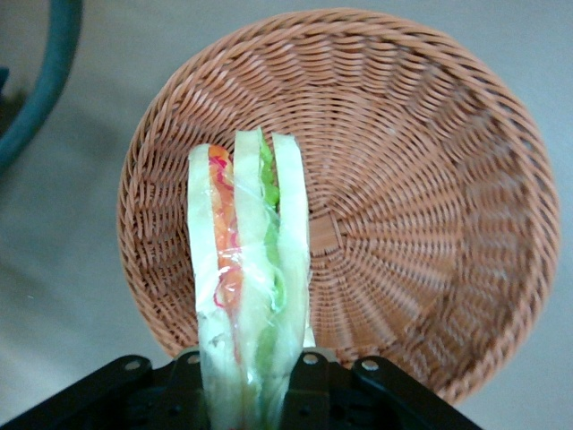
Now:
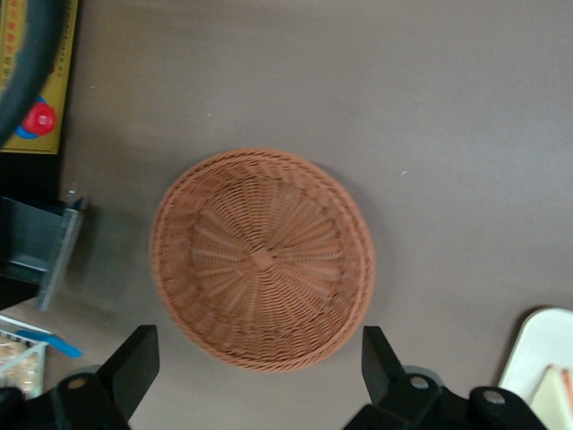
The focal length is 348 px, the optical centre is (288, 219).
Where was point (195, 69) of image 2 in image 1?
out of view
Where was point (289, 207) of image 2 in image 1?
[391, 152]
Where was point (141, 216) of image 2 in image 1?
[112, 128]
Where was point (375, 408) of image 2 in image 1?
on the gripper
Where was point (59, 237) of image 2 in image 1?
out of view
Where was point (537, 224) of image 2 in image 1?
out of view
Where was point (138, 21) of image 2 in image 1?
out of view
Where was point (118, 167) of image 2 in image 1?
[84, 33]
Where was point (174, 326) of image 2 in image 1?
[141, 320]
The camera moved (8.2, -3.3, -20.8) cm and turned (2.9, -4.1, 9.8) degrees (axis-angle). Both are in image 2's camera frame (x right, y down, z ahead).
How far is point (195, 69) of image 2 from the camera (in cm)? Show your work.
Match in image 1: out of view, so can't triangulate
Estimated depth ≈ 46.2 cm
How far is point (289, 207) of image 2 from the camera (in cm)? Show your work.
Match in image 1: (391, 152)
Lens distortion: small
Without the rotation = (391, 152) rotated by (-2.9, 4.1, -9.8) degrees = (406, 150)
Shift in x = 406 − 289 = 117 px
Pixels from centre = 406 − 288 = 118 px
Depth = (focal length × move right − pixels from centre × move ahead) / shift = (348 × 8.2 − 118 × (-20.8)) / 117 = (2853.6 − (-2454.4)) / 117 = 5308 / 117 = 45.4 cm
